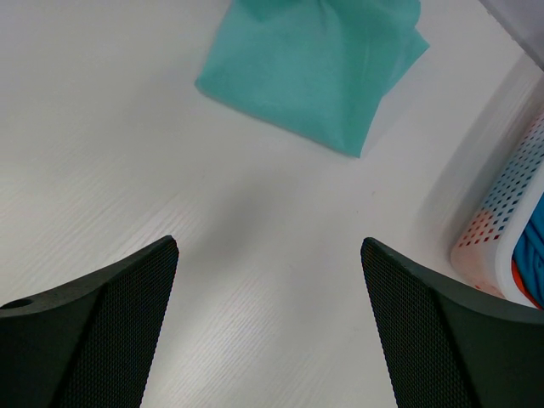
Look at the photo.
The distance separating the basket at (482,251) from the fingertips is 9.9 inches.
